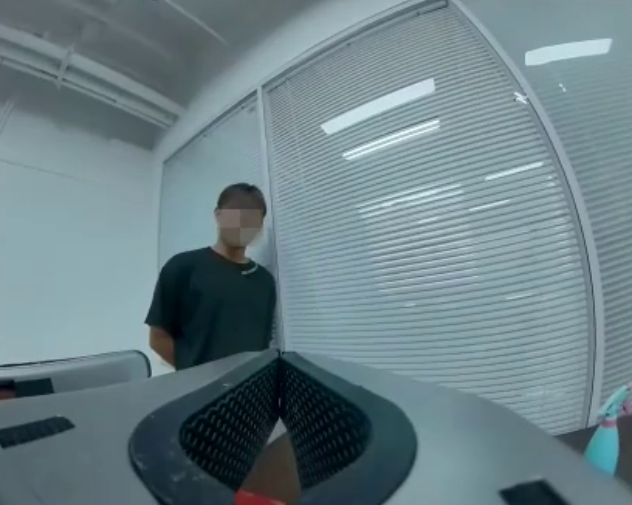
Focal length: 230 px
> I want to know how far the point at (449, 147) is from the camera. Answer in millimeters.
699 mm
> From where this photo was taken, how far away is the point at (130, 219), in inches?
57.7 in
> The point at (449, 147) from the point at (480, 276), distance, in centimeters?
41.8 cm
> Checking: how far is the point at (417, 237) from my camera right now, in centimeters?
74.1 cm
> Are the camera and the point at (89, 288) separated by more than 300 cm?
no
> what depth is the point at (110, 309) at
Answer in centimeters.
124.0 cm
